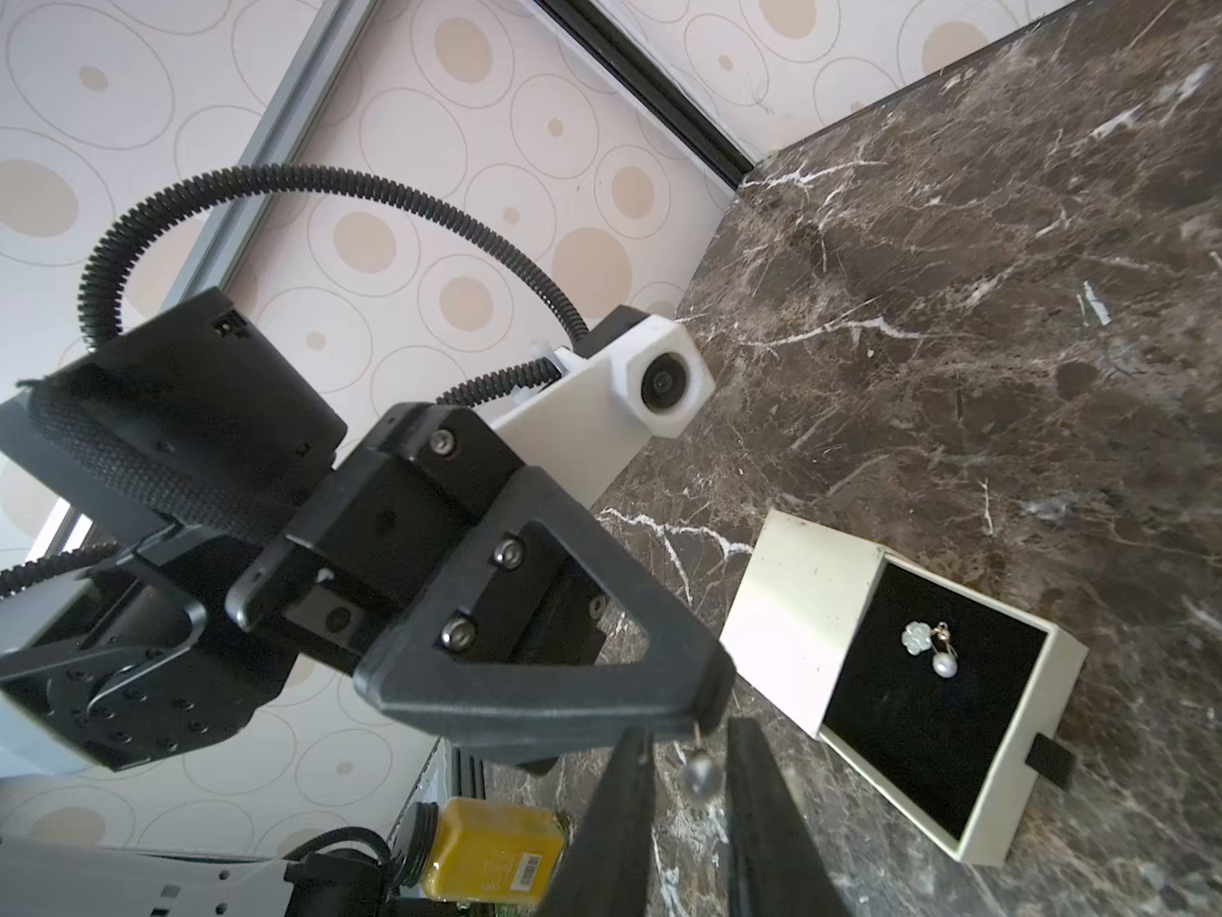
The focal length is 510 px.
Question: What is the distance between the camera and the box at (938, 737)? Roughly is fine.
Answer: 7 in

